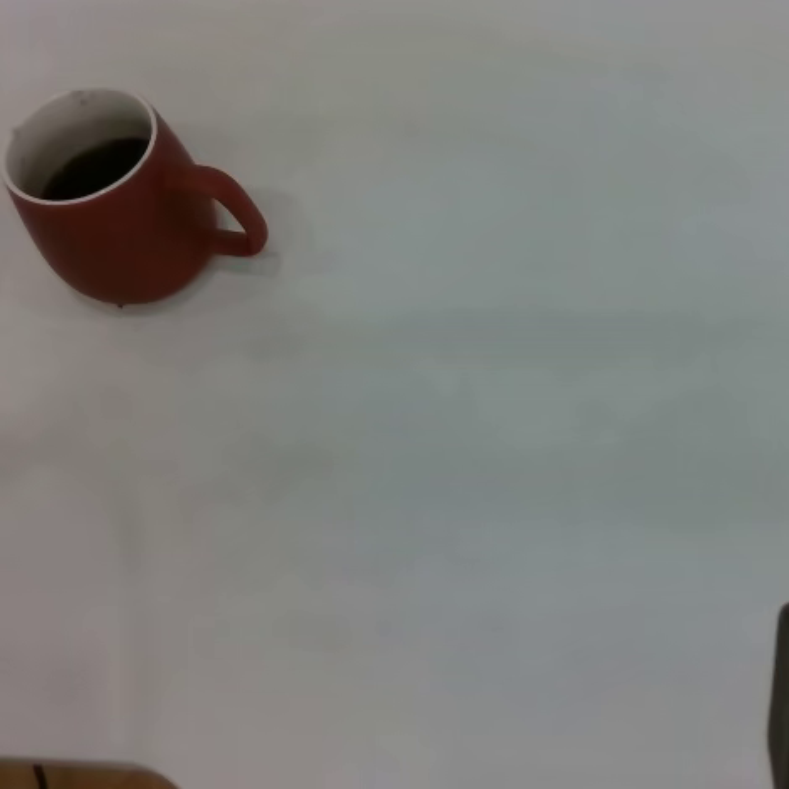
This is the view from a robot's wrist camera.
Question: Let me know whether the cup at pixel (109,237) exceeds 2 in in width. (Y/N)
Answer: Y.

